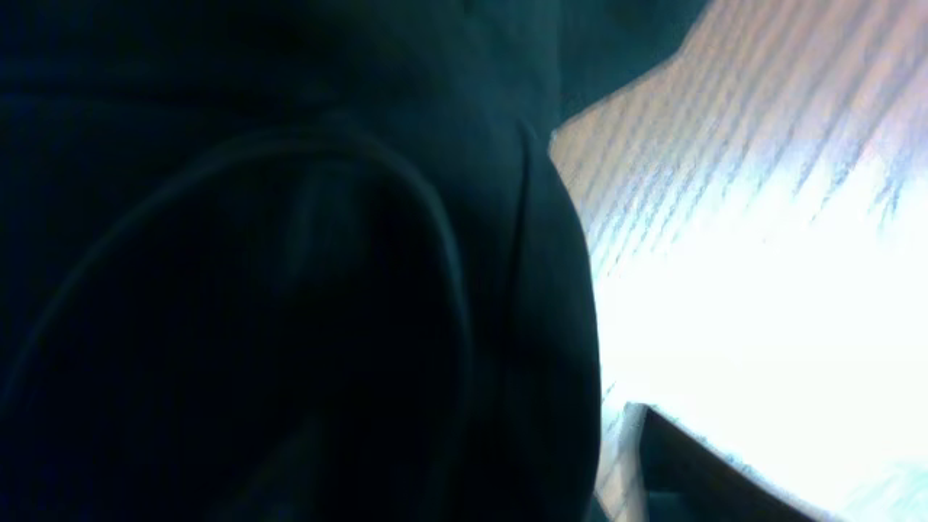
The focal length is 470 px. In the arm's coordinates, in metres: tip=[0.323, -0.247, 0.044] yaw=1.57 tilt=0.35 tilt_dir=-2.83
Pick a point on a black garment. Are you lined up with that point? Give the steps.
Black garment: pixel (297, 316)
Going straight down, the gripper lands at: (469, 403)
Offset right in the image ≈ -0.040 m
Offset up in the image ≈ 0.019 m
Image right, in the arm's axes = (cos(yaw), sin(yaw)) = (cos(1.57), sin(1.57)) = (0.001, 1.000)
Image up, in the arm's axes = (-sin(yaw), cos(yaw)) = (-1.000, 0.001)
Move = offset right × image right + offset up × image up = -0.040 × (0.001, 1.000) + 0.019 × (-1.000, 0.001) = (-0.019, -0.040) m
Target = tip + move = (0.323, -0.247) + (-0.019, -0.040) = (0.304, -0.287) m
Distance to move = √((-0.019)² + (-0.040)²) = 0.044 m
Lined up (within 0.02 m)? 0.044 ≥ 0.02, so no
